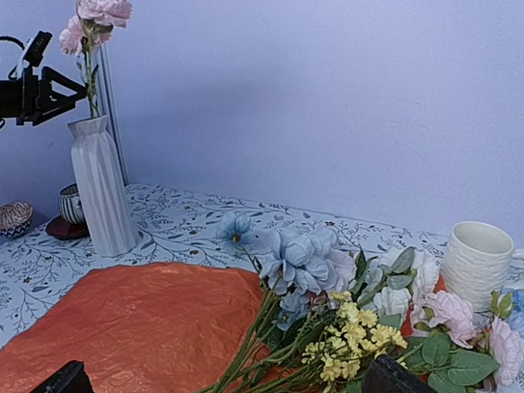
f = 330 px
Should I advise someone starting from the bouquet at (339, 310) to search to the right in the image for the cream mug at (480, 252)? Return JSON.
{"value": "yes"}

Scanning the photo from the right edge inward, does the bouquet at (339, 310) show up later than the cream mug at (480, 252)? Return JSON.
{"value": "yes"}

